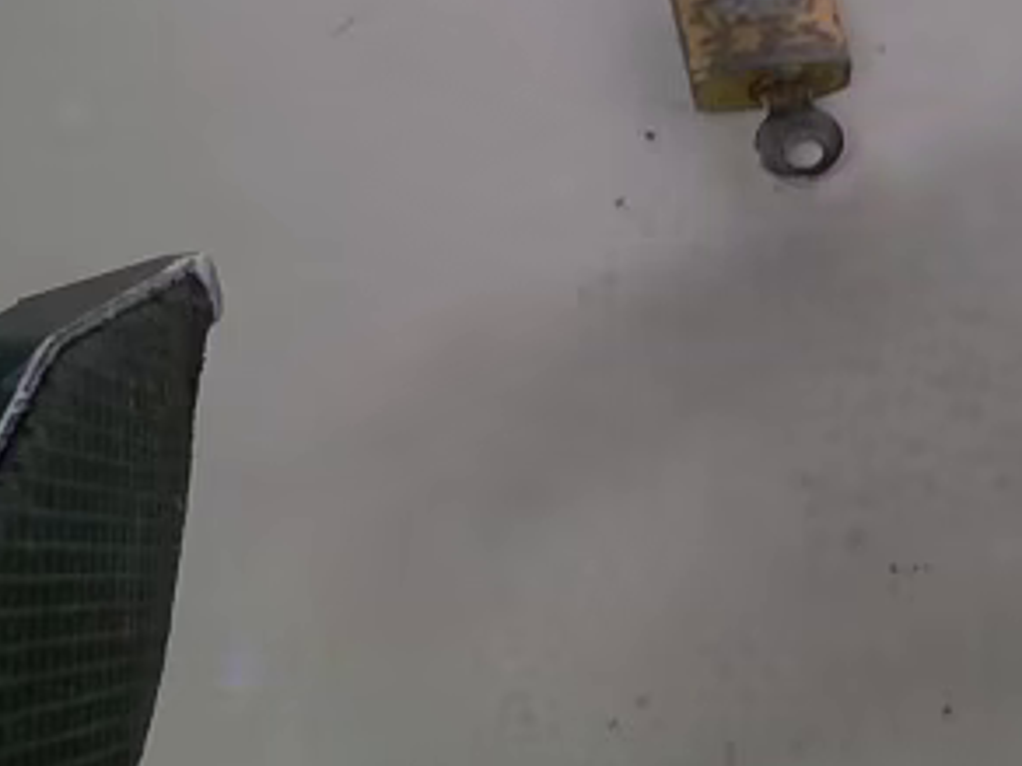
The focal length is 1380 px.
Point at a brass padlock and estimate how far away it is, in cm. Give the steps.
Position in the image: (761, 12)
Endpoints: (685, 46), (839, 13)
Size in pixels = sqrt((839 - 685)^2 + (46 - 13)^2) = 157 px
Actual size ≈ 2.3 cm
Distance from the camera = focal length * actual size / size in pixels = 1380 * 2.3 / 157 = 20.2 cm
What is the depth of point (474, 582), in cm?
17.2
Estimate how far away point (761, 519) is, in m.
0.175
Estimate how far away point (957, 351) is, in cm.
18.4
